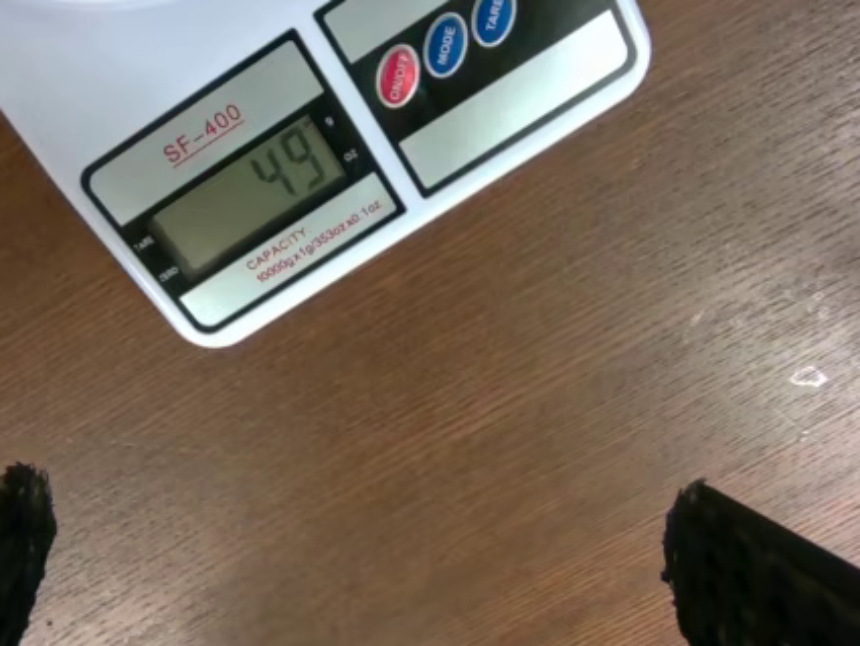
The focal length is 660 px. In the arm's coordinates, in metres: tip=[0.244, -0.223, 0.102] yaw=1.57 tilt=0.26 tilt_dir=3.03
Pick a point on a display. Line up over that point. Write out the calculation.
Display: at (286, 169)
Going straight down, the gripper lands at: (357, 318)
Error right in the picture ≈ -0.020 m
Error up in the picture ≈ 0.046 m
Picture right, in the arm's axes = (cos(yaw), sin(yaw)) = (cos(1.57), sin(1.57)) = (0.001, 1.000)
Picture up, in the arm's axes = (-sin(yaw), cos(yaw)) = (-1.000, 0.001)
Move = error right · picture right + error up · picture up = -0.020 · (0.001, 1.000) + 0.046 · (-1.000, 0.001) = (-0.046, -0.020) m
Goal = tip + move = (0.244, -0.223) + (-0.046, -0.020) = (0.198, -0.243) m
Distance to move = √((-0.046)² + (-0.020)²) = 0.050 m
Lined up to begin with (within 0.02 m)? 0.050 ≥ 0.02, so no
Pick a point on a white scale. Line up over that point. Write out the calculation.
White scale: at (274, 79)
Going straight down, the gripper lands at: (357, 318)
Error right in the picture ≈ -0.022 m
Error up in the picture ≈ 0.069 m
Picture right, in the arm's axes = (cos(yaw), sin(yaw)) = (cos(1.57), sin(1.57)) = (0.001, 1.000)
Picture up, in the arm's axes = (-sin(yaw), cos(yaw)) = (-1.000, 0.001)
Move = error right · picture right + error up · picture up = -0.022 · (0.001, 1.000) + 0.069 · (-1.000, 0.001) = (-0.069, -0.022) m
Goal = tip + move = (0.244, -0.223) + (-0.069, -0.022) = (0.175, -0.245) m
Distance to move = √((-0.069)² + (-0.022)²) = 0.072 m
Lined up to begin with (within 0.02 m)? 0.072 ≥ 0.02, so no
